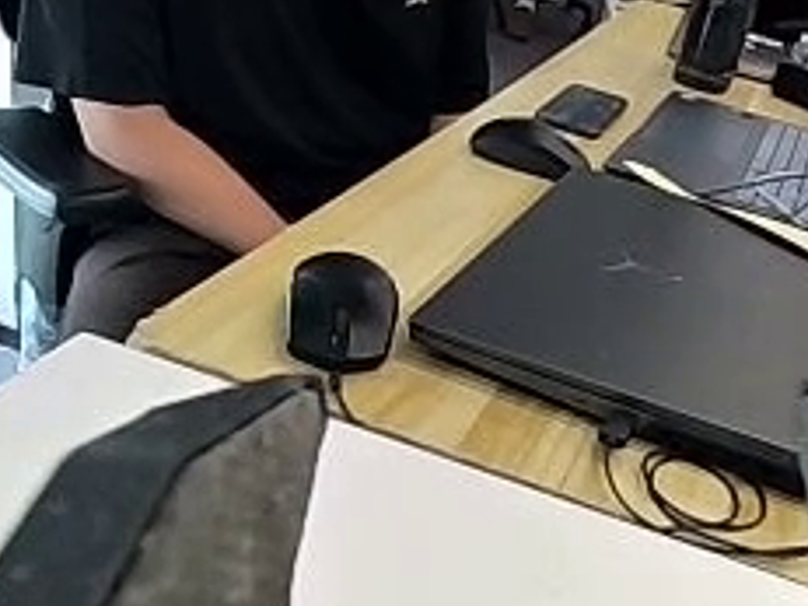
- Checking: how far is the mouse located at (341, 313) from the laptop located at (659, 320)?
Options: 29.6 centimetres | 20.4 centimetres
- 20.4 centimetres
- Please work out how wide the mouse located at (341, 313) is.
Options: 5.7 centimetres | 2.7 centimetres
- 5.7 centimetres
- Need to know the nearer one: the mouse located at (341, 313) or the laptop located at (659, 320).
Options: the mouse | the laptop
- the mouse
